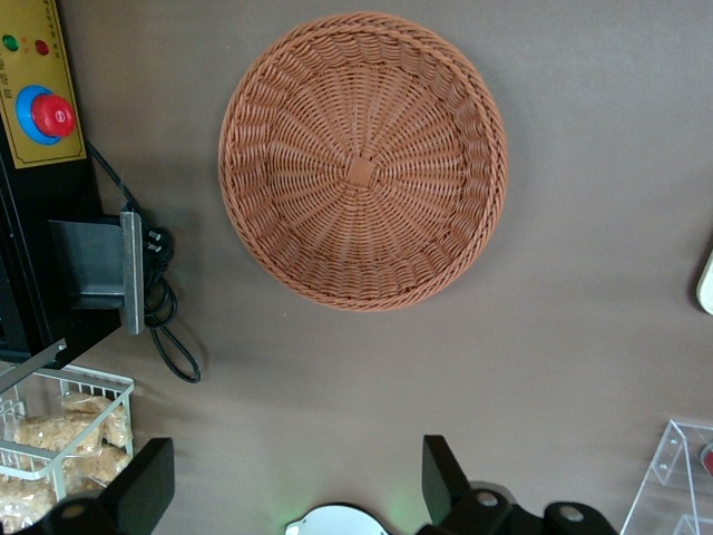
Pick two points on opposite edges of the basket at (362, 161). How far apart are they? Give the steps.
True size ≈ 29.0 cm
Opposite edges: (218, 161), (506, 161)
Size in the image = 506 - 218 = 288 px
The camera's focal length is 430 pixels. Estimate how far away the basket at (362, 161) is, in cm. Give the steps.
Depth = focal length * true size / size in the image = 430 * 29.0 / 288 = 43.3 cm
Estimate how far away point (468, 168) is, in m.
0.449
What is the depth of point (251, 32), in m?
0.455
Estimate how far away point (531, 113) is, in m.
0.440
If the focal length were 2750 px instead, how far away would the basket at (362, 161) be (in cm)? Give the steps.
Depth = focal length * true size / size in the image = 2750 * 29.0 / 288 = 276.9 cm
